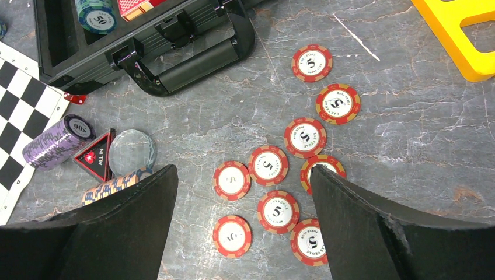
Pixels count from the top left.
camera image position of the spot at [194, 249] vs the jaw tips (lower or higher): Lower
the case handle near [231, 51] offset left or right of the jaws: Left by 0.014 meters
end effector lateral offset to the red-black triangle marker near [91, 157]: Left by 0.186 meters
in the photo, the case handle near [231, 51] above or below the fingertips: Above
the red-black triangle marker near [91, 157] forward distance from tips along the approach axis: 0.096 meters
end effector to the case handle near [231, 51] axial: 0.153 meters
